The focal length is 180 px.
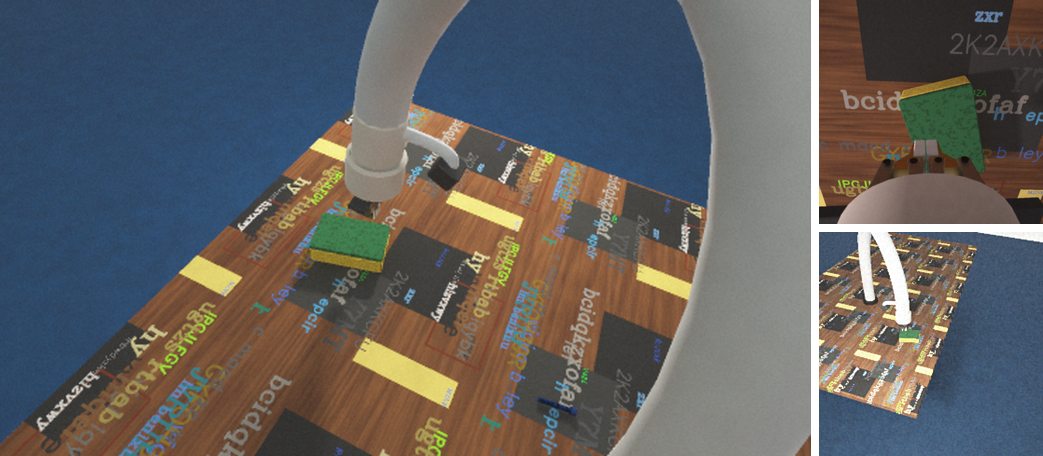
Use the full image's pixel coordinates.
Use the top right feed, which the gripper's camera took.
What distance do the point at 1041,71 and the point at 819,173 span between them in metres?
0.278

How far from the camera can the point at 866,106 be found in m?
0.184

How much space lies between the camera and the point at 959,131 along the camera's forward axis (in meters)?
0.163

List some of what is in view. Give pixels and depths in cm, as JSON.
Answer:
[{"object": "sponge", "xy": [945, 118], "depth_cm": 15.7}]

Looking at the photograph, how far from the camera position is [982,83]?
0.174 meters

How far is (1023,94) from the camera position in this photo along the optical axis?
0.590 ft

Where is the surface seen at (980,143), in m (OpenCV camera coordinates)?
(0.047, 0.030, 0.169)

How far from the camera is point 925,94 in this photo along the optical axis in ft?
0.490

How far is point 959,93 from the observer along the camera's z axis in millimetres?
146

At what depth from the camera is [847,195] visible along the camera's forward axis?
24.3 centimetres

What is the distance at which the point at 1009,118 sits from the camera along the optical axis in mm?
192

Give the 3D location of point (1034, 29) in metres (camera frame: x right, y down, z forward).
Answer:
(0.089, -0.071, 0.153)
